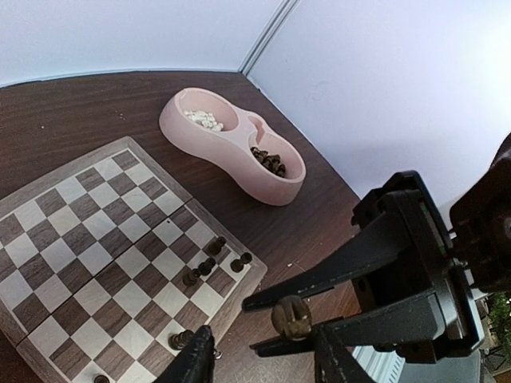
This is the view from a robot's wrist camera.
> Check the length of the pink double bowl. Give it in centimeters. Digits only.
28.7
> What's the range from the camera to the pink double bowl? Give it in centimeters. Digits only.
45.4
